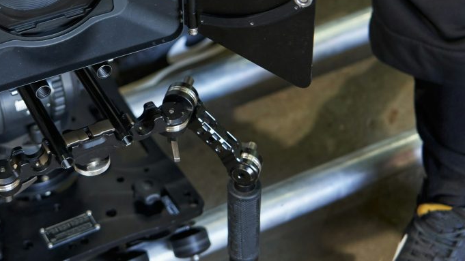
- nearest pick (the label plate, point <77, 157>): point <77, 157>
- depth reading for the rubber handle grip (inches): 42.0
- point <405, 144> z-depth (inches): 53.0
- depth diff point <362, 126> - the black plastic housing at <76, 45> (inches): 19.0
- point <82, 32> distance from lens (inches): 39.7
